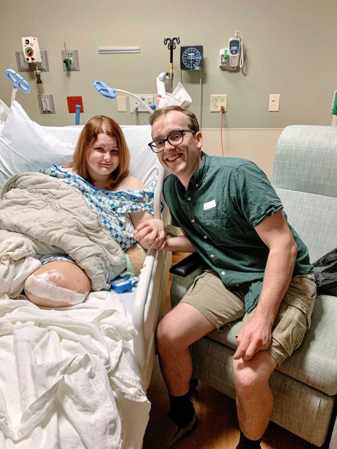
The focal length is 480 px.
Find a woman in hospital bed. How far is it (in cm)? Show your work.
Pixel: (101, 199)
Edge pixels: (63, 305), (121, 131)
Size in pixels = sqrt((121 - 63)^2 + (305 - 131)^2) = 183 px
Physical size: about 65.1 cm
Distance from the camera = focal length * physical size / size in pixels = 480 * 65.1 / 183 = 170.8 cm
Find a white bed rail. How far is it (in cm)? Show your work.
Pixel: (148, 293)
Edge pixels: (146, 384), (157, 160)
Size in pixels = sqrt((157 - 146)^2 + (384 - 160)^2) = 224 px
Physical size: about 61.7 cm
Distance from the camera = focal length * physical size / size in pixels = 480 * 61.7 / 224 = 132.2 cm
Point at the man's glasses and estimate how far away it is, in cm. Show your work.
Pixel: (170, 139)
Edge pixels: (150, 148), (196, 131)
Size in pixels = sqrt((196 - 150)^2 + (148 - 131)^2) = 49 px
Physical size: about 14.6 cm
Distance from the camera = focal length * physical size / size in pixels = 480 * 14.6 / 49 = 143.0 cm
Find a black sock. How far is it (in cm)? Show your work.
Pixel: (181, 410)
Edge pixels: (179, 396), (182, 427)
Size in pixels = sqrt((182 - 179)^2 + (427 - 396)^2) = 31 px
Physical size: about 9.7 cm
Distance from the camera = focal length * physical size / size in pixels = 480 * 9.7 / 31 = 150.2 cm
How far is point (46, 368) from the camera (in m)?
1.10
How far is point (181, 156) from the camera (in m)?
1.44
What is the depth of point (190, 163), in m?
1.45
